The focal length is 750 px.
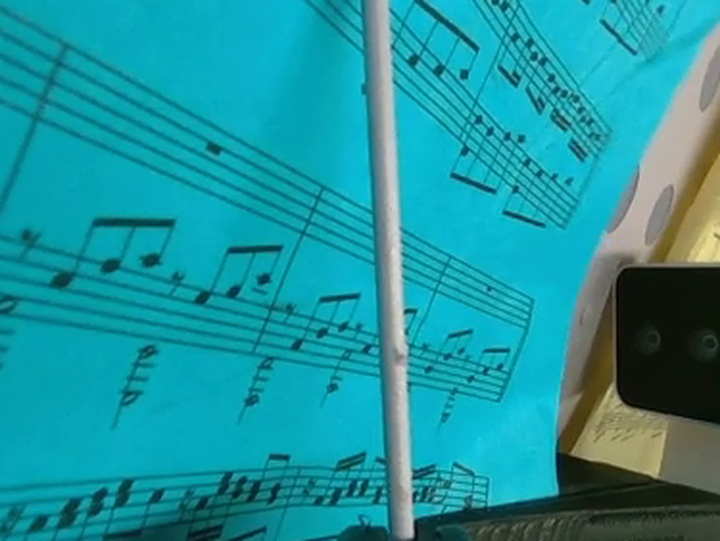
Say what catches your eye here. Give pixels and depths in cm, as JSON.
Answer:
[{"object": "cyan sheet", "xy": [125, 127], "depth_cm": 6.4}]

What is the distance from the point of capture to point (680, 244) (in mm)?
242

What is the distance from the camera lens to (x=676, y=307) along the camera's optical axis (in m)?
0.194

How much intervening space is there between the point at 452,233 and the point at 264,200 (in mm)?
44

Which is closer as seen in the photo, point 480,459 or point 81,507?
point 81,507

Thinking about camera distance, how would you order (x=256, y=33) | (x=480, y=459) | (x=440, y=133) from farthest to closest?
(x=480, y=459) > (x=440, y=133) > (x=256, y=33)

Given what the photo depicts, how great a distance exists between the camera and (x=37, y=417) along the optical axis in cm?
6.7

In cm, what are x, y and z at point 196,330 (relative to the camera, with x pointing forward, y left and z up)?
(7.7, 1.7, -0.6)

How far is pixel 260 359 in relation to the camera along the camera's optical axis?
0.287 ft

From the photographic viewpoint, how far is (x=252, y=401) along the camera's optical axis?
9.0 cm

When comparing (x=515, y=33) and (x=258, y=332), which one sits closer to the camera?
(x=258, y=332)

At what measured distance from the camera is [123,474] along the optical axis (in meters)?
0.077

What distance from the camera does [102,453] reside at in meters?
0.073

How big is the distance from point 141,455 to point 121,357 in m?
0.012

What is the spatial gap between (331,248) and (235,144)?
0.022 meters

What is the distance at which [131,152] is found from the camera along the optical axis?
0.065 metres

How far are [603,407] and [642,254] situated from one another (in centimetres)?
5.3

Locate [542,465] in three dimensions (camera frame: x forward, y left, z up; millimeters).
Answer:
(164, -41, -43)
